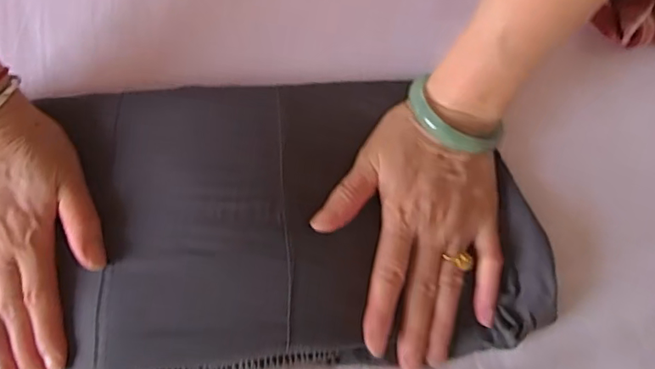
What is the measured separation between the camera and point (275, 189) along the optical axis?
342 mm

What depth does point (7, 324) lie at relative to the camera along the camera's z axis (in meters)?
0.318

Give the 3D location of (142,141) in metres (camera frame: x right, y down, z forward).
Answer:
(-0.123, -0.029, 0.351)

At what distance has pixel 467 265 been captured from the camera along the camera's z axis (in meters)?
0.359

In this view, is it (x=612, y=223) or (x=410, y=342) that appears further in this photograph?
(x=612, y=223)

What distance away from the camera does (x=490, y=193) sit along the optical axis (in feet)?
1.218

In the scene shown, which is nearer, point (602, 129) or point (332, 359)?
point (332, 359)

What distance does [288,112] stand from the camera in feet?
1.184

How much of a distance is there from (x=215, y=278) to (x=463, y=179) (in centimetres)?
16.8

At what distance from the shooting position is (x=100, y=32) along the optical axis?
37.6 cm

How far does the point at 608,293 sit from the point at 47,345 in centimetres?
35.6

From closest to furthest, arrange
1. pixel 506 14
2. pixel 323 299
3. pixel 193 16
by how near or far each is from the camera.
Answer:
pixel 506 14, pixel 323 299, pixel 193 16

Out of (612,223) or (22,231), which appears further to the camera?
(612,223)

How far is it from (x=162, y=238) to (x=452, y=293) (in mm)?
186

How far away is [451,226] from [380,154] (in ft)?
0.208

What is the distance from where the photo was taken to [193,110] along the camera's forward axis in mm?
362

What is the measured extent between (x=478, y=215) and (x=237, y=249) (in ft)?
0.514

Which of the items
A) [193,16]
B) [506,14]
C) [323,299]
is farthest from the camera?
[193,16]

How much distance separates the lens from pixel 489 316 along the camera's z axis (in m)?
0.365

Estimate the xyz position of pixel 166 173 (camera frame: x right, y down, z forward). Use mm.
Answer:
(-105, -7, 345)

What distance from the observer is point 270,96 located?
0.363 m

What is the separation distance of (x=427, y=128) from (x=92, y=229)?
0.218 metres

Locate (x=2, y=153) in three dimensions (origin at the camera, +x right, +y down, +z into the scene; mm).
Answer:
(-197, -18, 311)
